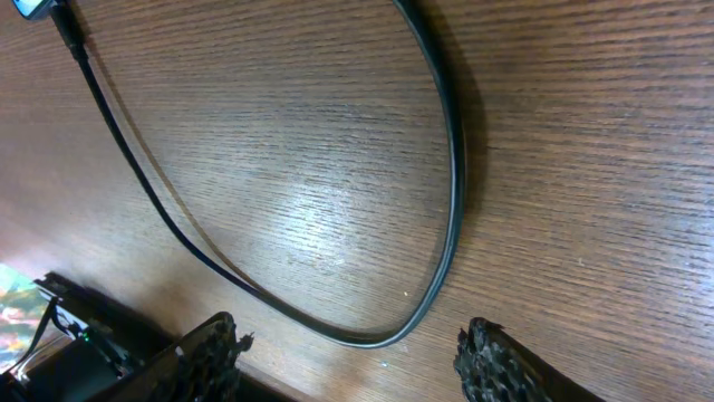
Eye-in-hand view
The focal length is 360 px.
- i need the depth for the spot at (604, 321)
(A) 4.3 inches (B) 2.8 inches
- A
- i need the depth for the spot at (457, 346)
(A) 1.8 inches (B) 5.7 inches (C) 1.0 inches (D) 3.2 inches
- B
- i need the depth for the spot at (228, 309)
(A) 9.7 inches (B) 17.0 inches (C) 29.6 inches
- A
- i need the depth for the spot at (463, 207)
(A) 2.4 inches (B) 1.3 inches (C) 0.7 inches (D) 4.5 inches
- D
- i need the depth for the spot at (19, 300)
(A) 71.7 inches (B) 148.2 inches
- A
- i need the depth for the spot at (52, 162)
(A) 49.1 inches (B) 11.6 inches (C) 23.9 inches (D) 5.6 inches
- B
